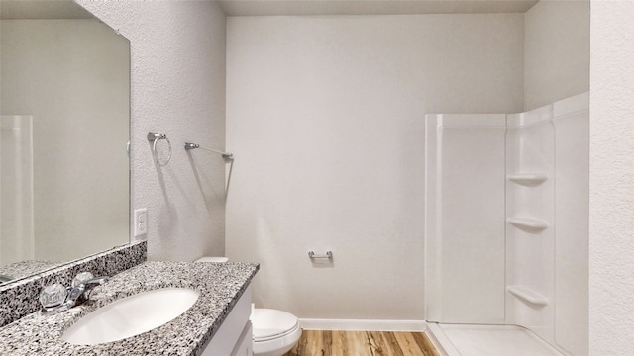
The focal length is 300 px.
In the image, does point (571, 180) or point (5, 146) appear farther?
point (571, 180)

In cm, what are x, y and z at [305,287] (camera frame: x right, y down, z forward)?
(-9, 87, 238)

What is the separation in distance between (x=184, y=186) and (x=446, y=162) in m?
1.86

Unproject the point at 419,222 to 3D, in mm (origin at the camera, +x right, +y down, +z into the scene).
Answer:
(806, 354, 2354)

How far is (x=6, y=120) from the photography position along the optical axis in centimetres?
78

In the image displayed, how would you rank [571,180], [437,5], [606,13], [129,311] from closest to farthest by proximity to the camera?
[606,13] < [129,311] < [571,180] < [437,5]

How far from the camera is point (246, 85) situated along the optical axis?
2377 millimetres

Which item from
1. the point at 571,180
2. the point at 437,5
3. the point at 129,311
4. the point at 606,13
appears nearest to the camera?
the point at 606,13

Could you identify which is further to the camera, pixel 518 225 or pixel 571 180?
pixel 518 225

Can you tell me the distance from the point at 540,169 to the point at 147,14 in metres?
2.57

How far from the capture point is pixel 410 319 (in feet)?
7.71

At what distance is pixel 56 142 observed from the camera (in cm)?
94

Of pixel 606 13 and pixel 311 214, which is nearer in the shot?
pixel 606 13

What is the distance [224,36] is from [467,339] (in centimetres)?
290

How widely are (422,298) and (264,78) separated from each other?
2.13m

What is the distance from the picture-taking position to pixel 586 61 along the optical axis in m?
1.78

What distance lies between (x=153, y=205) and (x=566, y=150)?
2411mm

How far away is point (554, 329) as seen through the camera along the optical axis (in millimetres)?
1985

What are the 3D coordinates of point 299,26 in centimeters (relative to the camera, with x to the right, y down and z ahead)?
(-14, -120, 236)

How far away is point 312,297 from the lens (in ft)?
7.79

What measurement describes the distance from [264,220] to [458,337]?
5.47 feet

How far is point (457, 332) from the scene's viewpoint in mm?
2217

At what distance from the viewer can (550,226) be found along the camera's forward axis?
2027 mm
